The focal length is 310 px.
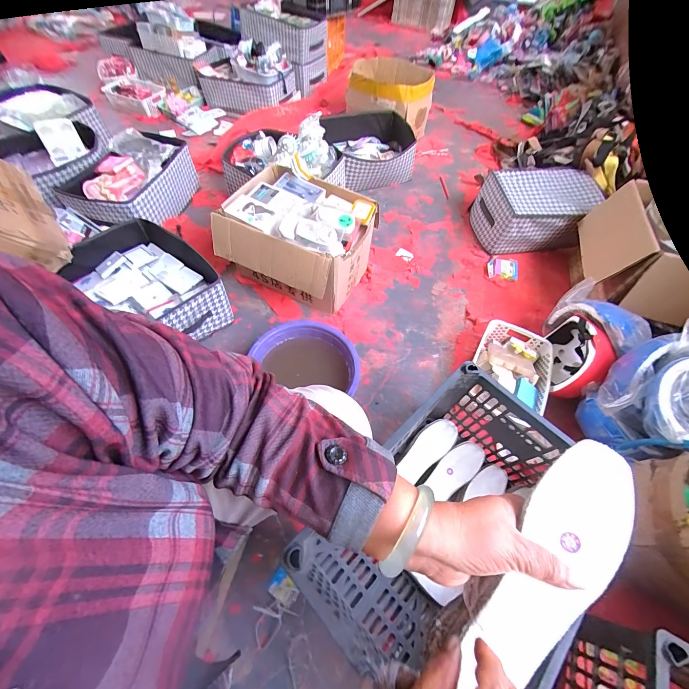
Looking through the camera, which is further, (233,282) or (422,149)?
(422,149)

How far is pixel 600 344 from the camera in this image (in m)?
0.770

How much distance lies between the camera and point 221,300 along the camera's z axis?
902 millimetres

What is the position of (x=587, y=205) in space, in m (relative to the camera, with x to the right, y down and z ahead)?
(0.895, -0.513, 1.133)

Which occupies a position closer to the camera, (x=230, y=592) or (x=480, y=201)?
(x=230, y=592)

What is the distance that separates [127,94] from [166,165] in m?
1.317

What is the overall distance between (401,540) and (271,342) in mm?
716

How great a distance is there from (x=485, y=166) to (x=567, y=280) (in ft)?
2.778

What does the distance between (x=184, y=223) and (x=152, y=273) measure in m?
0.364

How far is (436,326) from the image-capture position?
3.370 ft

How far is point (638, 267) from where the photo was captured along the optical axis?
0.833 m

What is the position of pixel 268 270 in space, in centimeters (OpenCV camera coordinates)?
(-21.9, -21.4, 89.1)

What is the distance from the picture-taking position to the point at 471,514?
245 millimetres

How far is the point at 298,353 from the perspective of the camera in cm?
90.0

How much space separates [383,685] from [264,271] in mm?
854

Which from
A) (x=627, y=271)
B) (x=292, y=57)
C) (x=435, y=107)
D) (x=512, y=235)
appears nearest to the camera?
(x=627, y=271)

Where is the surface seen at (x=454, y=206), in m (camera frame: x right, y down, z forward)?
(0.494, -0.621, 1.382)

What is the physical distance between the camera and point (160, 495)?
0.202m

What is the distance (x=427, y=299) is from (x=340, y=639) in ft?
3.048

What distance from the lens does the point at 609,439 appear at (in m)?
0.689

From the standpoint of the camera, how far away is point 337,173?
1198mm

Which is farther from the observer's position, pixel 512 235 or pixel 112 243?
pixel 512 235

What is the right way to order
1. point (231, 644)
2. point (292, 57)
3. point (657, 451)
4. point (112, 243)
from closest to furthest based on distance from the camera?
point (231, 644) → point (657, 451) → point (112, 243) → point (292, 57)
